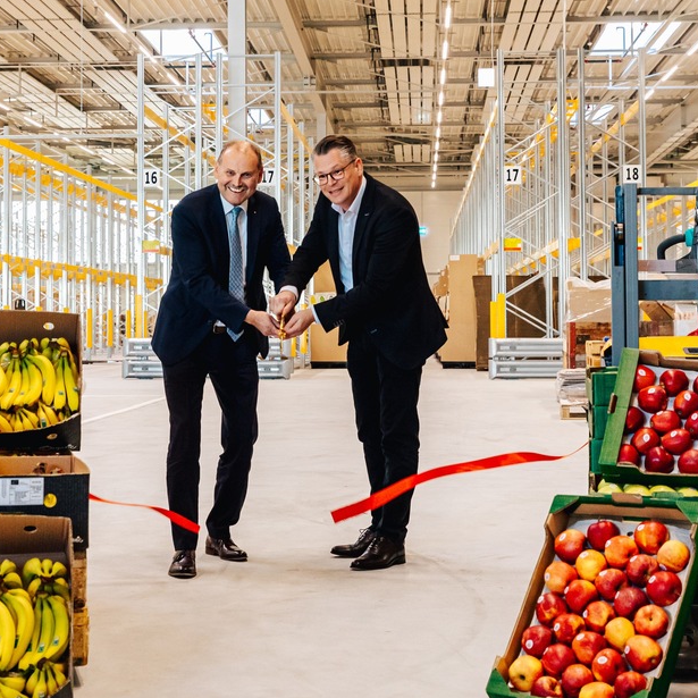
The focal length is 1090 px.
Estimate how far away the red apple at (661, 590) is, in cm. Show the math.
Edge pixels: (663, 569), (663, 607)
Actual size ≈ 9.9 cm
Apparent size = 607 − 569 = 38 px
Depth = focal length × actual size ÷ apparent size = 1090 × 9.9 ÷ 38 = 284.0 cm
